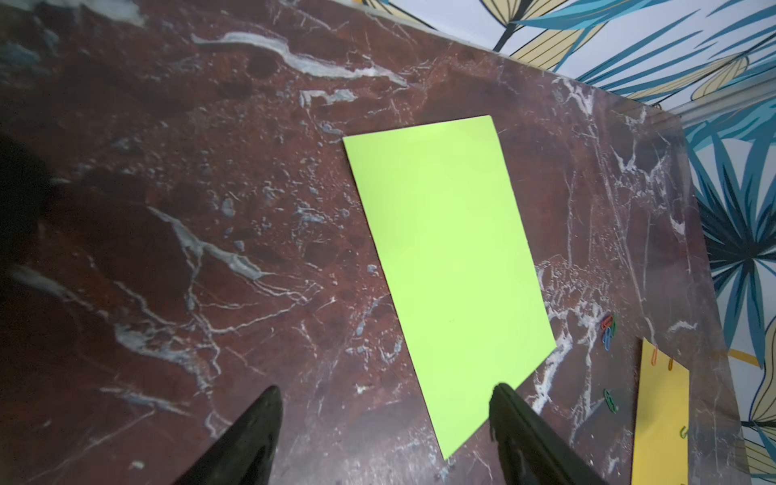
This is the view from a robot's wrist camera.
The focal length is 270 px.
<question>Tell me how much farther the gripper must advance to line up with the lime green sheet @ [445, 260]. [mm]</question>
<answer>113 mm.</answer>
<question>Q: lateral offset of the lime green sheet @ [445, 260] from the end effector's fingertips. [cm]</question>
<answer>Right: 4.3 cm.</answer>
